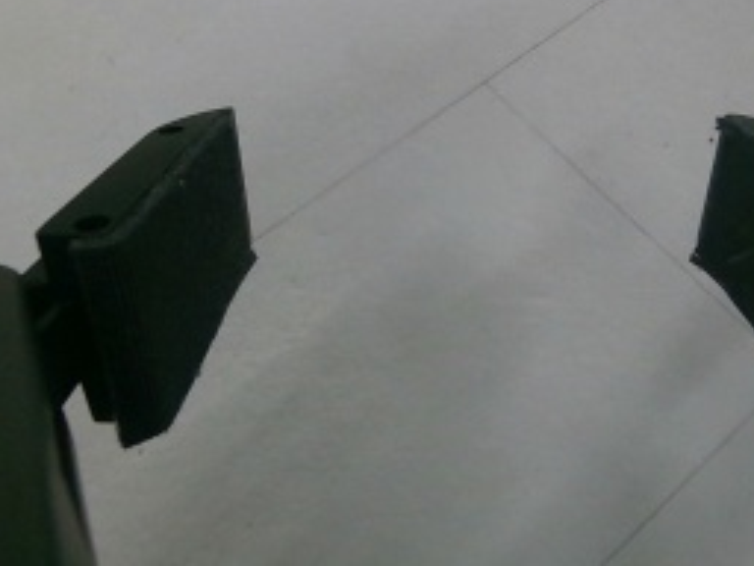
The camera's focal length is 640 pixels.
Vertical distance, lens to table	12.5 centimeters
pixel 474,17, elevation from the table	0.0 centimeters
